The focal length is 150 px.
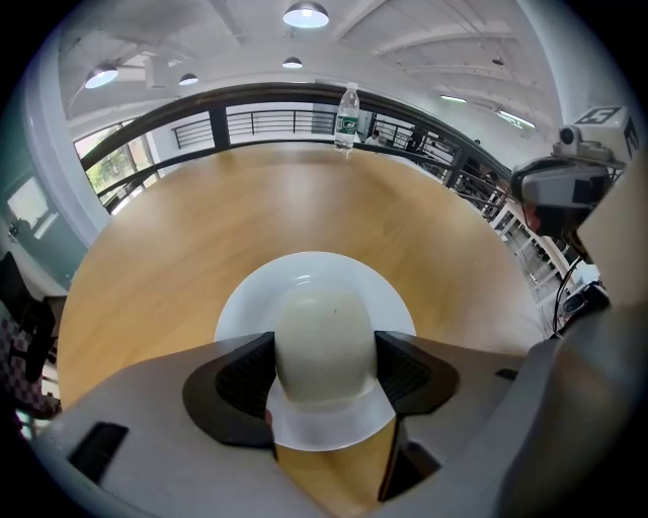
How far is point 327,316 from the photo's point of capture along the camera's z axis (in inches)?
3.05

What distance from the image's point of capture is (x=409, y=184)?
1.120 ft

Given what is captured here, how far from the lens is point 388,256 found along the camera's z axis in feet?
0.567

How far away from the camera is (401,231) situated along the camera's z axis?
20.8cm

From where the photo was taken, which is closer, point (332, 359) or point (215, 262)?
point (332, 359)

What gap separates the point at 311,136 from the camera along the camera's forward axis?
4.109 meters

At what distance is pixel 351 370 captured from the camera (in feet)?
0.212

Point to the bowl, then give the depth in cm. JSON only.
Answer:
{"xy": [325, 333], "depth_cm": 7.0}

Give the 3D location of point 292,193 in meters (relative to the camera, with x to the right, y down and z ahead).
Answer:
(-0.053, -0.109, 0.243)

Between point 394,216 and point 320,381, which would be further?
point 394,216

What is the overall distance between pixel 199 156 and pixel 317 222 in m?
0.697

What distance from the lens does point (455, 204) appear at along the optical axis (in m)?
0.314

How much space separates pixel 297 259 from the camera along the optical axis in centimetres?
14.5

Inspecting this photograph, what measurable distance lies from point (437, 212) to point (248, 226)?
1.137 ft

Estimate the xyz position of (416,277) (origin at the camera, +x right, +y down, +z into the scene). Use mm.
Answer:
(105, 22, 157)

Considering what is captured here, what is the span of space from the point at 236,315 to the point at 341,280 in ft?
0.307

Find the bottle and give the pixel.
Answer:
[348, 116]

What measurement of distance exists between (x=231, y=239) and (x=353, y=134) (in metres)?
0.500

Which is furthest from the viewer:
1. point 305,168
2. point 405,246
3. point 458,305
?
point 305,168
